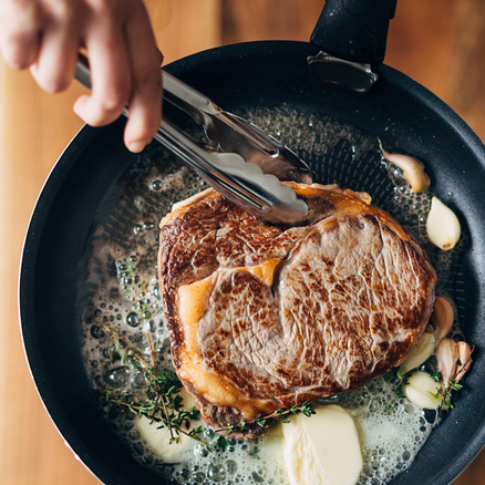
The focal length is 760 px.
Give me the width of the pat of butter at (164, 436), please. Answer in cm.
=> I'd say 4 centimeters.
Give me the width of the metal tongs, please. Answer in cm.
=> I'd say 4 centimeters.
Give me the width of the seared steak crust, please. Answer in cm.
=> I'd say 14 centimeters.
